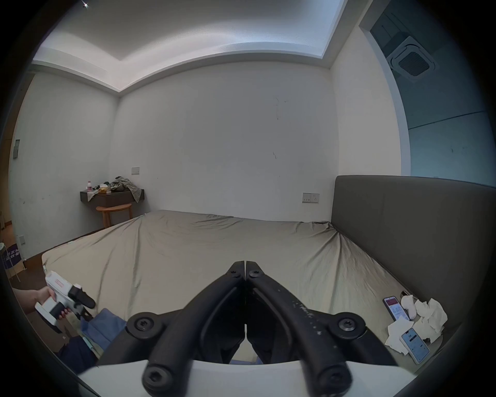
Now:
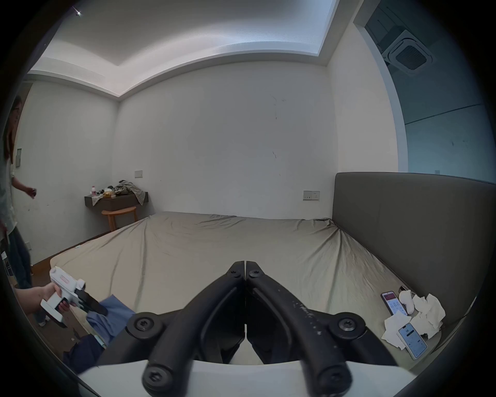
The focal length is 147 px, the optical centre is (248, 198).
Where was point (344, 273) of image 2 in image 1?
[345, 277]
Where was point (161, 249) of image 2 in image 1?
[155, 248]
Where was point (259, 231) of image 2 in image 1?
[257, 233]
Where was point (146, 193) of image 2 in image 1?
[142, 190]
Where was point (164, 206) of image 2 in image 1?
[160, 204]
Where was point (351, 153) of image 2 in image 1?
[353, 156]
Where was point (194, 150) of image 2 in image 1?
[192, 148]
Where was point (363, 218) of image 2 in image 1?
[364, 221]
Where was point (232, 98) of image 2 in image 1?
[234, 97]
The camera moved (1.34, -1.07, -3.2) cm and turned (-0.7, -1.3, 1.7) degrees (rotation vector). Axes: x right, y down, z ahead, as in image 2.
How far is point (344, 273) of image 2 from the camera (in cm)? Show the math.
Match in image 1: (345, 277)
Lens distortion: too large to triangulate
Depth ≈ 55.8 cm
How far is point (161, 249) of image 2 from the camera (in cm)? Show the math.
Match in image 1: (155, 248)
Lens distortion: too large to triangulate
Depth ≈ 77.2 cm
